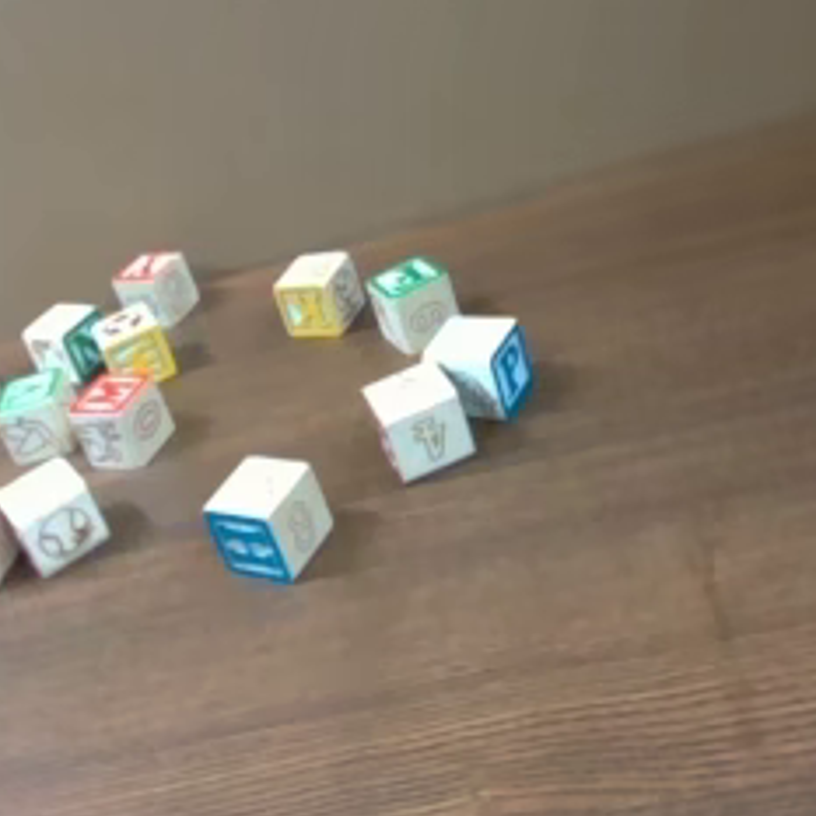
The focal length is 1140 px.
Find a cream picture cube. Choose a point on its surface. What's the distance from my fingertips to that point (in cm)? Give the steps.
Where the fingertips would meet: at (364, 669), depth ≈ 9.5 cm
Cream picture cube: at (47, 502), depth ≈ 43.5 cm
Forward = object depth - fingertip depth = 43.5 - 9.5 = 34.0 cm
Right of the fingertips ≈ -12.3 cm
Down from the fingertips ≈ 6.1 cm
Distance = √(forward² + right² + down²) = √(34.0² + (-12.3)² + 6.1²) = 36.7 cm
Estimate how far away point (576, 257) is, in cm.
54.3
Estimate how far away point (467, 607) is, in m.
0.36
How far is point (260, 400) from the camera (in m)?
0.51
